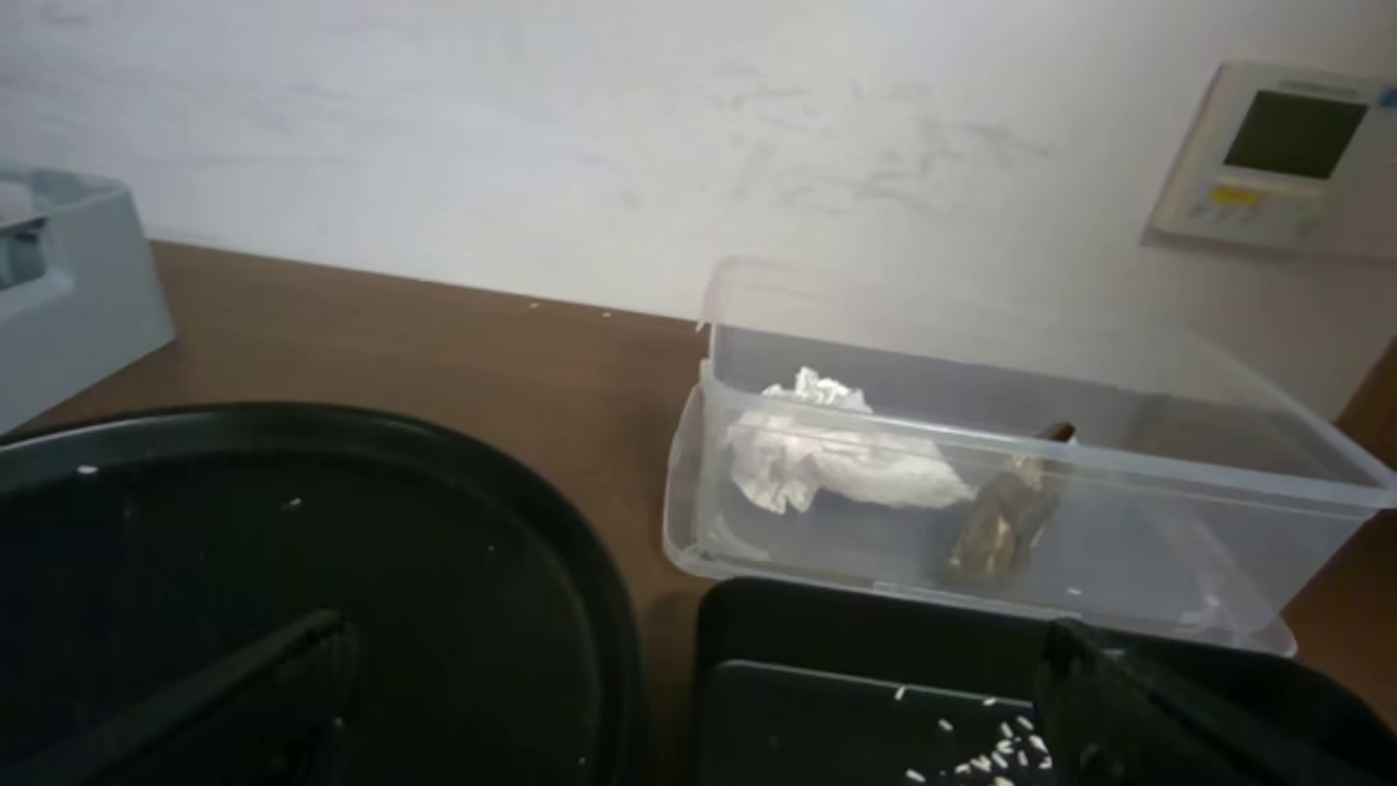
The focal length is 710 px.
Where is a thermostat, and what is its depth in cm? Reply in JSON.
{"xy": [1282, 182], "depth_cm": 52.8}
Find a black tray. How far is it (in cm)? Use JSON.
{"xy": [210, 522], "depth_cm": 33.8}
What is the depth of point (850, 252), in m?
0.591
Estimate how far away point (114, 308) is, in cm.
43.4
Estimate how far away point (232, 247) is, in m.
0.637
